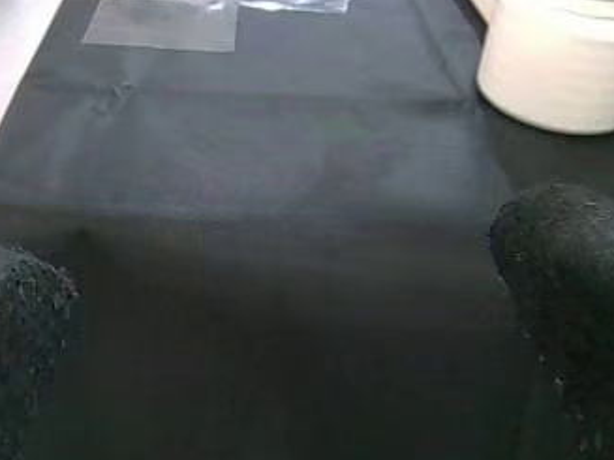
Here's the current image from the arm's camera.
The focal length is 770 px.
### Of the spot at (552, 141) and the spot at (599, 213), which sits deeper in the scene?
Between the spot at (552, 141) and the spot at (599, 213), the object deeper in the scene is the spot at (552, 141).

### What's the camera's distance to the socket seen at (613, 34)?
The socket seen at (613, 34) appears at a camera distance of 267 mm.

### What distance is there between the socket seen at (613, 34) and the spot at (584, 46)?
As the crow flies, the socket seen at (613, 34) to the spot at (584, 46) is 9 mm.

### How far is the spot at (511, 136) located from the spot at (599, 213)?
The straight-line distance between the spot at (511, 136) and the spot at (599, 213) is 205 mm.

### Judging from the image, how far is the spot at (423, 290) from the spot at (214, 320)?
The distance of the spot at (423, 290) from the spot at (214, 320) is about 65 mm.

### Distance of the spot at (584, 46) from the lens?
The z-distance from the camera to the spot at (584, 46) is 270 mm.

### In this image, which is closer: the spot at (214, 320) or the spot at (511, 136)?
For the spot at (214, 320) versus the spot at (511, 136), closer to the camera is the spot at (214, 320).

### Estimate, in the real 3D scene, the distance from the spot at (128, 154) to the spot at (552, 141).
As the crow flies, the spot at (128, 154) to the spot at (552, 141) is 155 mm.

